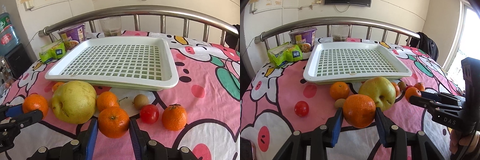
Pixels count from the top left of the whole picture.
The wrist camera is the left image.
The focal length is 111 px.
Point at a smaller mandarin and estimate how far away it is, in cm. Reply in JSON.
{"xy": [113, 122], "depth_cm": 11.2}
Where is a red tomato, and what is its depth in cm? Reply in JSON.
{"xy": [149, 113], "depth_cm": 14.6}
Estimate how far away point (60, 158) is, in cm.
5.8
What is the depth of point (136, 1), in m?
1.087
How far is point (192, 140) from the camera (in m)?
0.121
